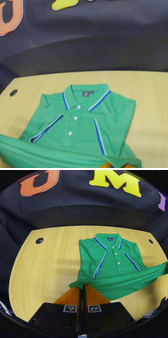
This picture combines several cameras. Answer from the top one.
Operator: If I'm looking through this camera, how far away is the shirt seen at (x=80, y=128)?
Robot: 34.7 cm.
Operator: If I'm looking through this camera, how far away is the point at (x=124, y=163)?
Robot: 10.8 cm.
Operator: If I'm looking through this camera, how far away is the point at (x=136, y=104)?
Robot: 37.0 cm.
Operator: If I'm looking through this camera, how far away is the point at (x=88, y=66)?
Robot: 59.0 cm.
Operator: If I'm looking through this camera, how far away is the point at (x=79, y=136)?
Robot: 32.4 cm.
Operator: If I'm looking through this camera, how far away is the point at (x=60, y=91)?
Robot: 53.2 cm.
